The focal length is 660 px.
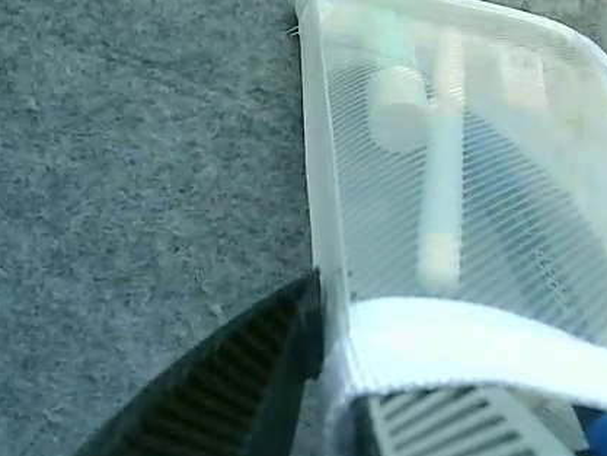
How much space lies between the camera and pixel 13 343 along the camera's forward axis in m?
0.29

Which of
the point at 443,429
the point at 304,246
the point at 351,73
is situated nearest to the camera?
the point at 443,429

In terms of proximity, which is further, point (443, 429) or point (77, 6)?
point (77, 6)

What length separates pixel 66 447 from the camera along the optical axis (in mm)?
286

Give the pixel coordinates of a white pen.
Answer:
(440, 177)

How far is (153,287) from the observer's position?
0.28 meters

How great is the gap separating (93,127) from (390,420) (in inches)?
9.03

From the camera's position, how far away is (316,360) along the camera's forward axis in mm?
128

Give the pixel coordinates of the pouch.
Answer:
(521, 182)

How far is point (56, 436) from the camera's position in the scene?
0.29 m

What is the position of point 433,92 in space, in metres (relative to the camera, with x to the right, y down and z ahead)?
(0.050, -0.052, 0.247)

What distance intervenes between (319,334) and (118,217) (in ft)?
0.58

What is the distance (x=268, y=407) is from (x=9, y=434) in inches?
8.96

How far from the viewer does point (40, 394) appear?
287 millimetres

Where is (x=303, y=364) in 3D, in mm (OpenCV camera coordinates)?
(0, 25, 121)

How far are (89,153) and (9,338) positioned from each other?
3.32 inches

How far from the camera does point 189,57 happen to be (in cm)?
28.4

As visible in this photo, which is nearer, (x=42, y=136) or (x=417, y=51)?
(x=417, y=51)

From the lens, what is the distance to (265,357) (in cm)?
11.1
